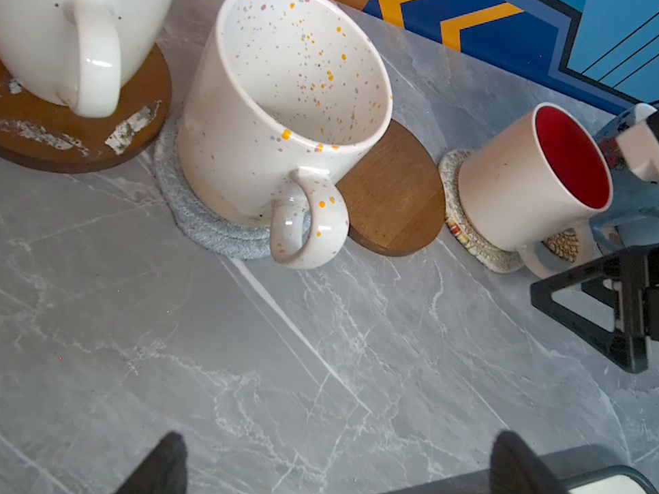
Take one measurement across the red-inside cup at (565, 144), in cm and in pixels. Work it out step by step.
True size ≈ 8.3 cm
Edges: (542, 107), (606, 207)
Size in pixels = √((606 − 542)² + (207 − 107)²) = 119 px
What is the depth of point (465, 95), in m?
0.463
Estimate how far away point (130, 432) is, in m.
0.202
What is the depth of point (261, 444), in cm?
22.7
